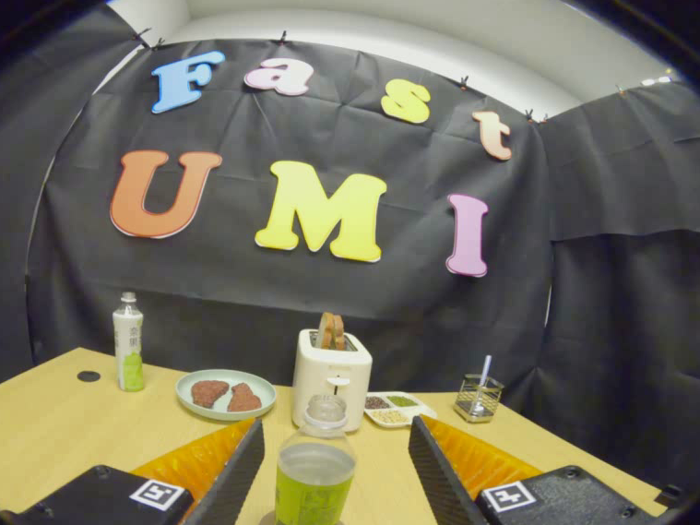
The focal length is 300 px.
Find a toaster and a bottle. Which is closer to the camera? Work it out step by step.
Toaster: at (332, 371), depth: about 45.7 cm
Bottle: at (308, 505), depth: about 16.4 cm
Depths: 16.4 < 45.7
Answer: bottle
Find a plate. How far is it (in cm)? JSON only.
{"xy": [230, 375], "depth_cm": 62.6}
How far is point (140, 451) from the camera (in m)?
0.282
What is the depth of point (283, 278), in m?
0.740
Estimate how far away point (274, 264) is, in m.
0.733
